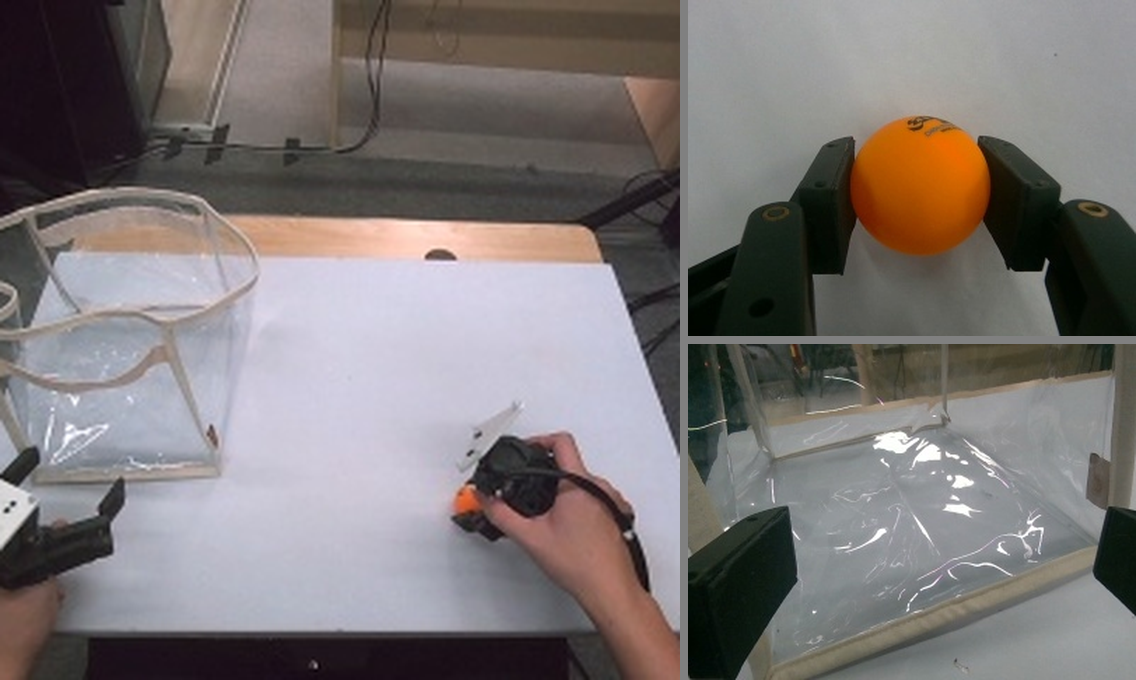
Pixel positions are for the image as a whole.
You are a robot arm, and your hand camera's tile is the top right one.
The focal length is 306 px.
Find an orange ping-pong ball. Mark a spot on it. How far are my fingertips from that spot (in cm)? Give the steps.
Where the fingertips would meet: pixel (918, 185), depth ≈ 11.2 cm
Orange ping-pong ball: pixel (919, 185), depth ≈ 8.0 cm
Ahead = object depth − fingertip depth = 8.0 − 11.2 = -3.2 cm
Right of the fingertips ≈ -0.2 cm
Down from the fingertips ≈ -0.2 cm
Distance = √(ahead² + right² + down²) = √((-3.2)² + (-0.2)² + (-0.2)²) = 3.2 cm
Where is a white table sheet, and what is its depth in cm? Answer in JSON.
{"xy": [737, 69], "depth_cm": 11.3}
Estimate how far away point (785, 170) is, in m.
0.11
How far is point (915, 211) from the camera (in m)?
0.08
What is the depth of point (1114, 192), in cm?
11.0
